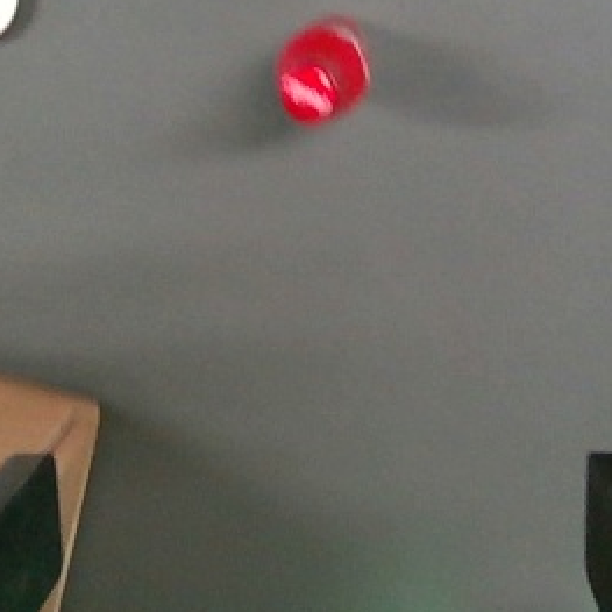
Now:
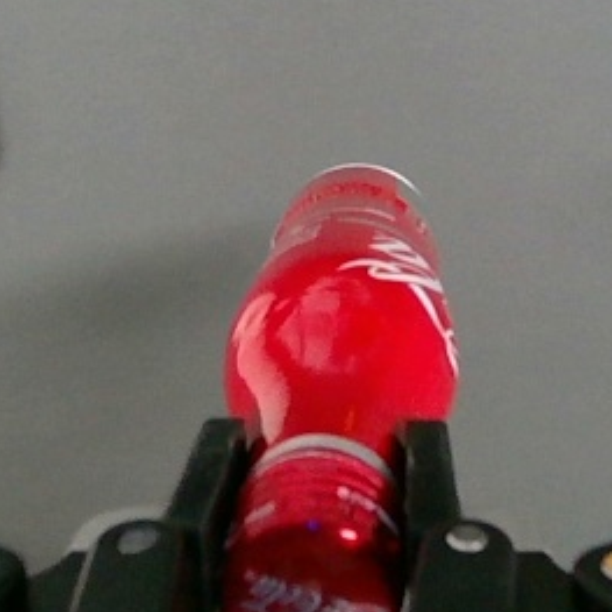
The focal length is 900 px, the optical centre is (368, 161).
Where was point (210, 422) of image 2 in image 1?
on the gripper
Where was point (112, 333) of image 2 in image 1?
[128, 171]
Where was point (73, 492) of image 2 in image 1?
[88, 311]
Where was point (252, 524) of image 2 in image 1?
moved
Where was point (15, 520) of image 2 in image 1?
[37, 333]
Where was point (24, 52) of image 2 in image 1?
out of view
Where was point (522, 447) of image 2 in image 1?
[487, 296]
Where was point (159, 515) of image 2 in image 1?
on the gripper
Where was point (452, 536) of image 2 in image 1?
on the gripper
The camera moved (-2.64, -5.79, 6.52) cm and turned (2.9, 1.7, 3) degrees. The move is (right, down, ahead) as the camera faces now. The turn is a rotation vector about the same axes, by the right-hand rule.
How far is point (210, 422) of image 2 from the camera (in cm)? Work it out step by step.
Same point in image 1: it moves with the camera, so can't triangulate
Depth by eye ≈ 15.1 cm
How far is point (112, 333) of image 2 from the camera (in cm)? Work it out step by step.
Same point in image 1: (128, 171)
Lens distortion: small
With the camera's turn undone = (128, 171) rotated by (-2.9, -1.7, -3) degrees = (101, 230)
Disparity in y = 230 - 333 = -103 px
Pixels from centre = 230 - 161 = 69 px
Depth = (focal length × move down - pixels from centre × move ahead) / disparity = (900 × (-5.79) - 69 × 6.52) / (-103) = (-5211 - 449.88) / (-103) = -5660.88 / (-103) = 55.0 cm
